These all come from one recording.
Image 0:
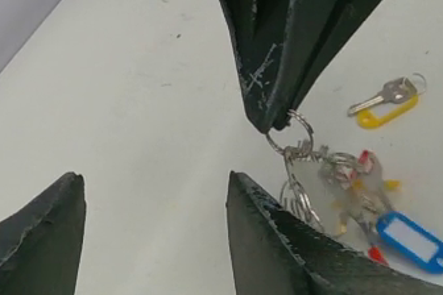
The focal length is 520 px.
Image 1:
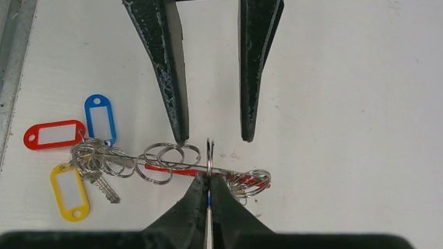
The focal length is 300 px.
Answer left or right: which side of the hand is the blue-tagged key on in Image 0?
right
